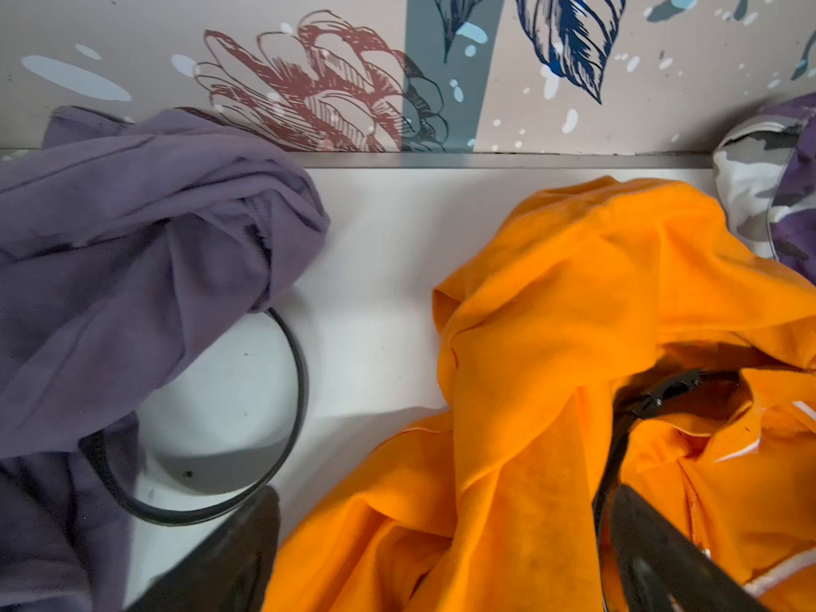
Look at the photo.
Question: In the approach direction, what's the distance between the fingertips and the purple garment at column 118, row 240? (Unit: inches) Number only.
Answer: 5.6

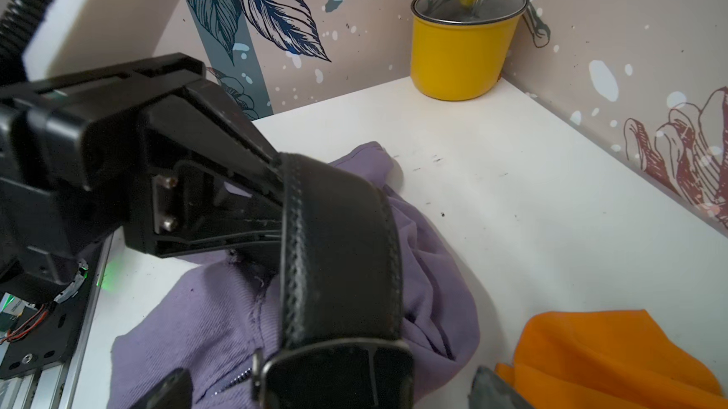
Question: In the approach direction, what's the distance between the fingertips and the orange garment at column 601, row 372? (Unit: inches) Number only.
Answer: 3.6

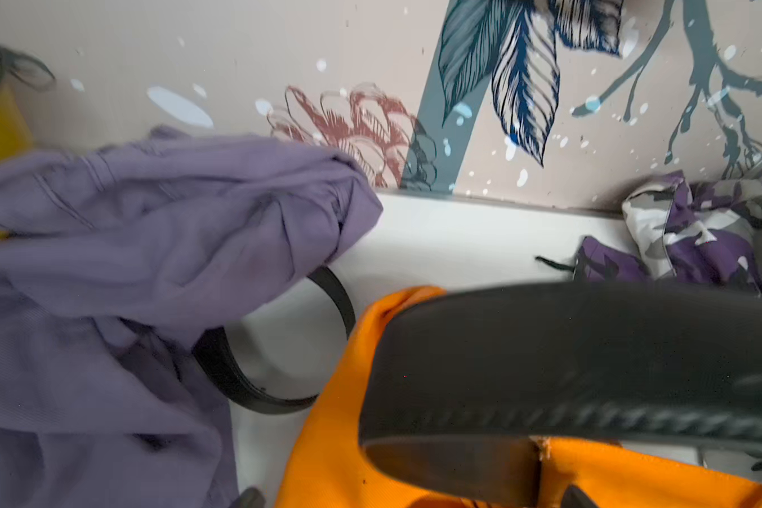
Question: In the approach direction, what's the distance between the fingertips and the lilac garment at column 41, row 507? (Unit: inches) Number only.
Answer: 3.0

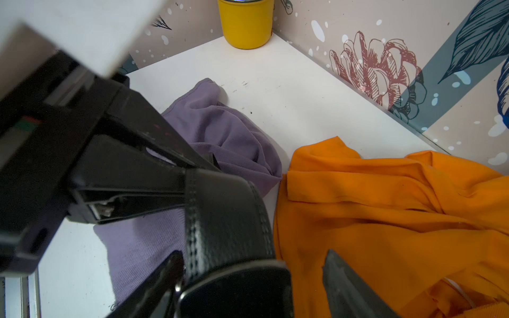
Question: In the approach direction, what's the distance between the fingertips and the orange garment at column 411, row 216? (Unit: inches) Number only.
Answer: 5.2

